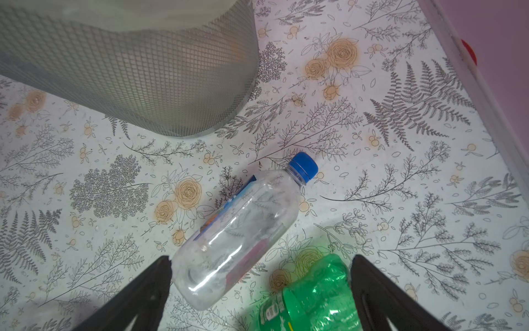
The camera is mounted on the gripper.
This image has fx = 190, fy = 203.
Sliding the blue-capped bottle at [208, 262] straight sideways in the image until it meets the green bottle at [313, 305], which direction would it travel: right or left?
1. left 2. right
2.
The arm sets a ruler down so it separates the blue-capped bottle at [208, 262] from the green bottle at [313, 305]. Which side of the ruler is the green bottle at [313, 305] on in the image, left or right?
1. right 2. left
1.
